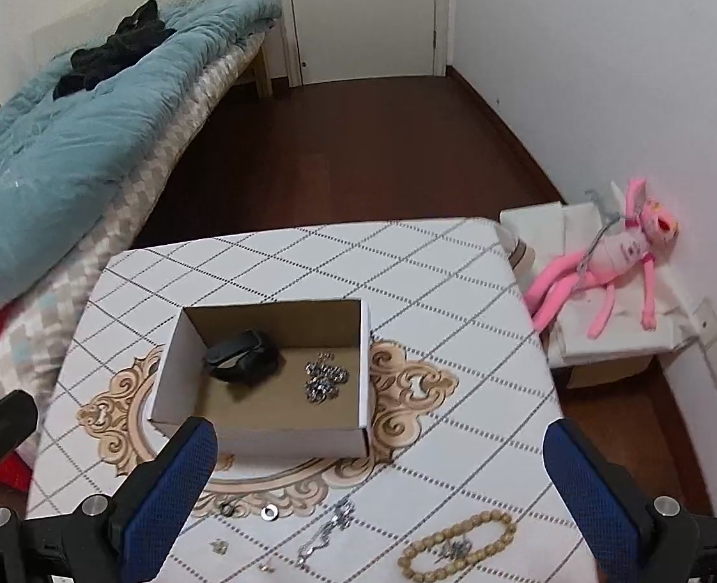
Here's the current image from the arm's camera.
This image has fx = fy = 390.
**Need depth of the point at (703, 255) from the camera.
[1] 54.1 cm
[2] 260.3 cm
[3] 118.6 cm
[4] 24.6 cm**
[1]

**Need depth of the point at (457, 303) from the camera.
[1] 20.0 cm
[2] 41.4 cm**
[2]

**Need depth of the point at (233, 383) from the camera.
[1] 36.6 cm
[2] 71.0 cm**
[1]

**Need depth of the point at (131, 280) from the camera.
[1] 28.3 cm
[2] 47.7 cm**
[2]

